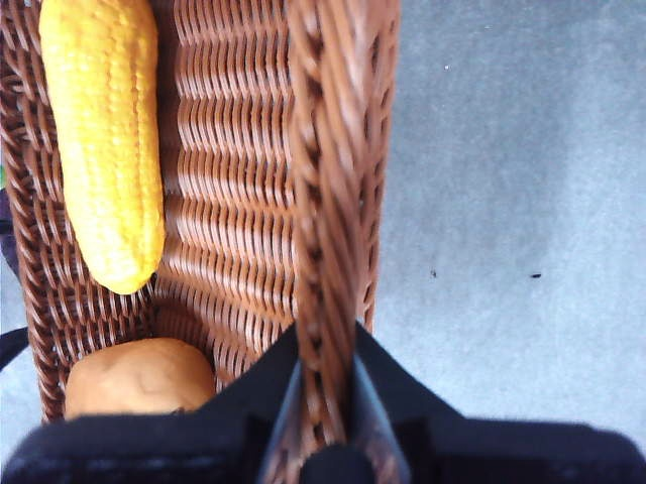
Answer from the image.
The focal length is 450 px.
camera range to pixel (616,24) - 208 millimetres
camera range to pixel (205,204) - 193 millimetres
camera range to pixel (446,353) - 265 millimetres
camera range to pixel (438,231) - 253 millimetres
